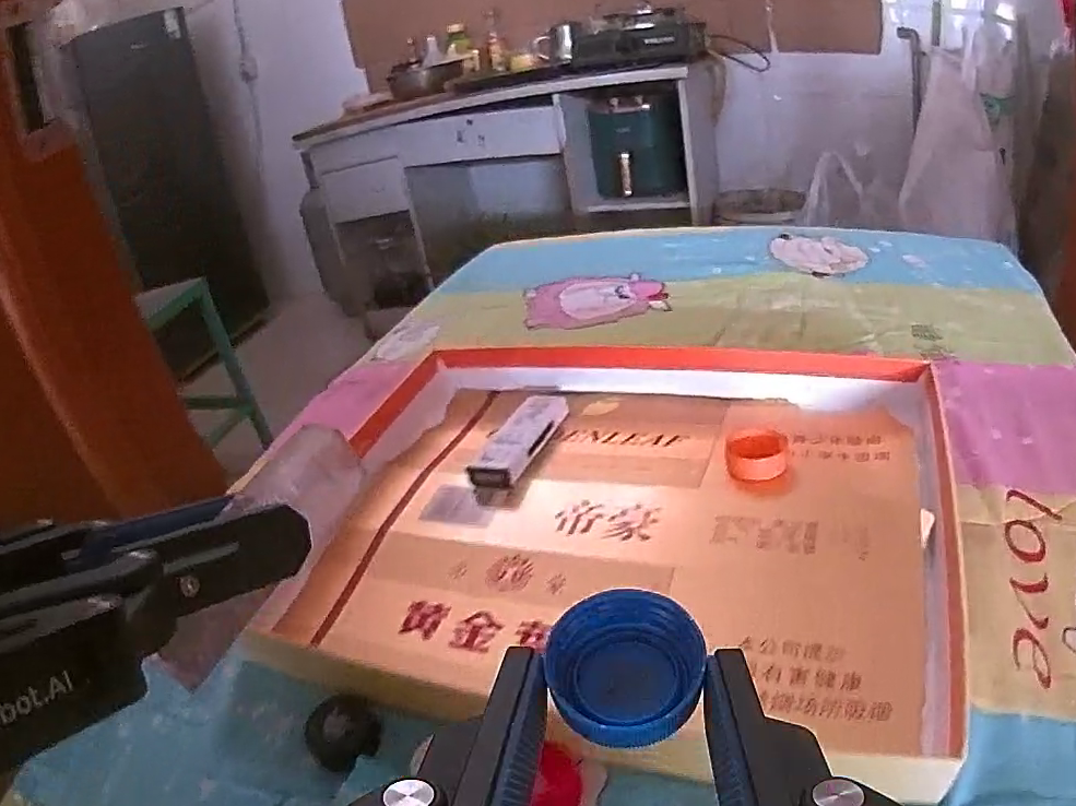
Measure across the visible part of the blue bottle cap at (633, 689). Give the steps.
Real size ≈ 3.1 cm
Edges: (605, 591), (650, 746)
Size in the image = √((650 - 605)² + (746 - 591)²) = 161 px
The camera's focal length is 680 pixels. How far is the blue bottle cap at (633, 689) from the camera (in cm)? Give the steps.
Distance = focal length × real size / size in the image = 680 × 3.1 / 161 = 13.1 cm
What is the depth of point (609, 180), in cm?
171.0
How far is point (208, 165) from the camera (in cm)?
211.5
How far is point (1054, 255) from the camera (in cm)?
125.0
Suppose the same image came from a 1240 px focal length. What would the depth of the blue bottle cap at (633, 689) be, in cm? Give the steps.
Distance = focal length × real size / size in the image = 1240 × 3.1 / 161 = 23.9 cm
